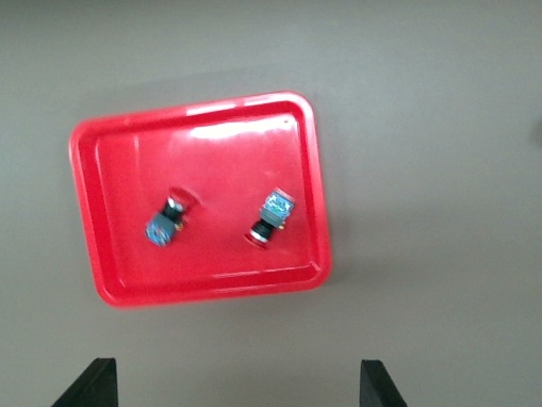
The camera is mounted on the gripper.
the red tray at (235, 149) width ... 332 millimeters.
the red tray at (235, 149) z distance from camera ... 566 millimeters.
